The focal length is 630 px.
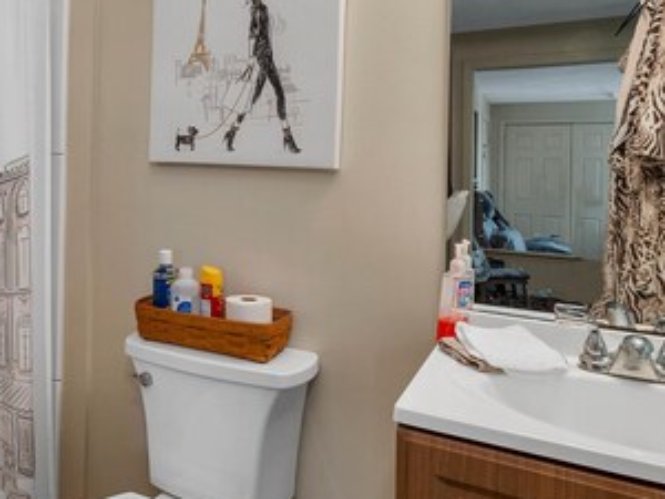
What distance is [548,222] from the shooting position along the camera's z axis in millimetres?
1458

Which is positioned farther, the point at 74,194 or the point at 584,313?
the point at 74,194

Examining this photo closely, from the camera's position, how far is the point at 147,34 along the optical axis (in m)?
1.67

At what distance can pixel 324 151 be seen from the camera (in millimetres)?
1511

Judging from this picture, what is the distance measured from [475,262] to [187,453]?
0.80 meters

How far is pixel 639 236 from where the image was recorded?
1.41 metres

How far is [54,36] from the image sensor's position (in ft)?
5.67

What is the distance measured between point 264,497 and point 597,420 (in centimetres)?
72

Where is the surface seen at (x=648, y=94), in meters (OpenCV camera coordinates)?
(0.59, -0.31, 1.38)

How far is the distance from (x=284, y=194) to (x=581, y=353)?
698mm

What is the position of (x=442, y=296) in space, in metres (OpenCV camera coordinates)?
(0.21, 0.09, 1.44)

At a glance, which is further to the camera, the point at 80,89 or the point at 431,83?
the point at 80,89

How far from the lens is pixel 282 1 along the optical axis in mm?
1506

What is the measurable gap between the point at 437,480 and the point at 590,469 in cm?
20

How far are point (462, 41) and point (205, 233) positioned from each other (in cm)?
78

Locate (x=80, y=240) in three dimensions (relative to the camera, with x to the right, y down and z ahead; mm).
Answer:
(-771, -24, 1812)

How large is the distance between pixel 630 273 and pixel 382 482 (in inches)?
27.4

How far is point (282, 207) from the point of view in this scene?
159 centimetres

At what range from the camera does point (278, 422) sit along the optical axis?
1528 mm

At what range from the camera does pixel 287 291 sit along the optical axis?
1.61 meters
